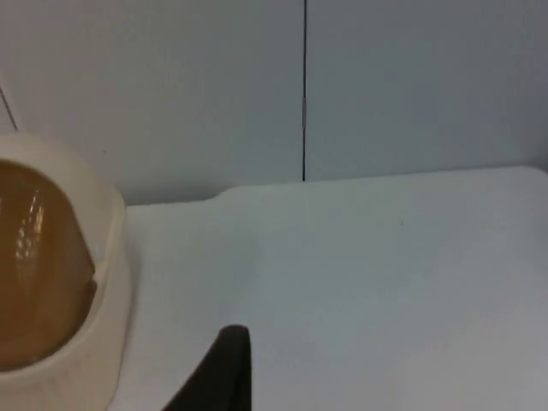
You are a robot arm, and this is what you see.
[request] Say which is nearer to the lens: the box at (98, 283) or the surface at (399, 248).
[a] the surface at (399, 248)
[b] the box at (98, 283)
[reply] b
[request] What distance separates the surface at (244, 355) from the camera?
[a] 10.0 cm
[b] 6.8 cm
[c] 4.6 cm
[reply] a
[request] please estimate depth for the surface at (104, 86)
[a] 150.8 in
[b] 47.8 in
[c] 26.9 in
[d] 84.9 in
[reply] c
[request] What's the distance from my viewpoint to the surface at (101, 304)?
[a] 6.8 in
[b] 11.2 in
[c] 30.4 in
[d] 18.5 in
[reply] d
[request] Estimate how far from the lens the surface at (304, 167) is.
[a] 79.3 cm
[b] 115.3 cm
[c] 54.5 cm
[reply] a
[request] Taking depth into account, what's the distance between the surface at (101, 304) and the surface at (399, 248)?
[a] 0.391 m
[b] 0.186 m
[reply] a
